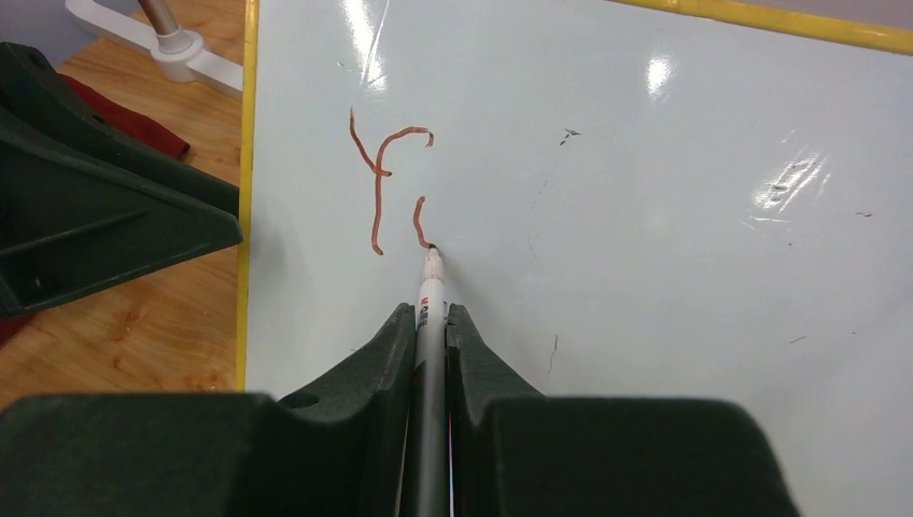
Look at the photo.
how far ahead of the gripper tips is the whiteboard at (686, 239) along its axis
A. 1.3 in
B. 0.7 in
A

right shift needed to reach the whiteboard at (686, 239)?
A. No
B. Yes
B

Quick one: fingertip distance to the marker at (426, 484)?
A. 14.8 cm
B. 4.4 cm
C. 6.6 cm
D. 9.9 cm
C

